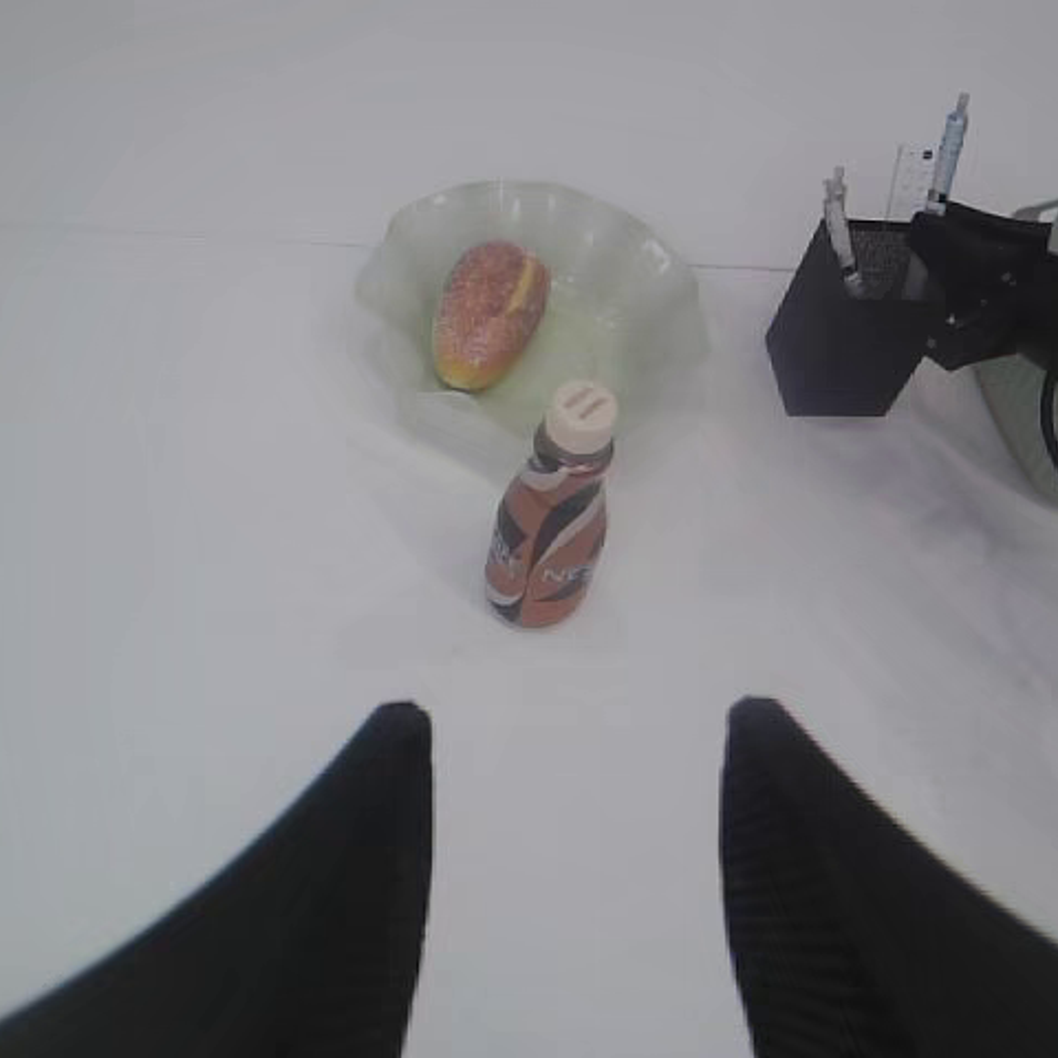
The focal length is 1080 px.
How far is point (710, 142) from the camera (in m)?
0.873
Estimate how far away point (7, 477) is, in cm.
60.0
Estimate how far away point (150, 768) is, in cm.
52.3
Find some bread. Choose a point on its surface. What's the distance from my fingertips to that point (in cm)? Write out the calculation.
Where the fingertips would meet: at (579, 779), depth ≈ 12.0 cm
Bread: at (497, 287), depth ≈ 65.9 cm
Forward = object depth − fingertip depth = 65.9 − 12.0 = 53.9 cm
Right of the fingertips ≈ -4.0 cm
Down from the fingertips ≈ -15.7 cm
Straight-line distance = √(forward² + right² + down²) = √(53.9² + (-4.0)² + (-15.7)²) = 56.3 cm
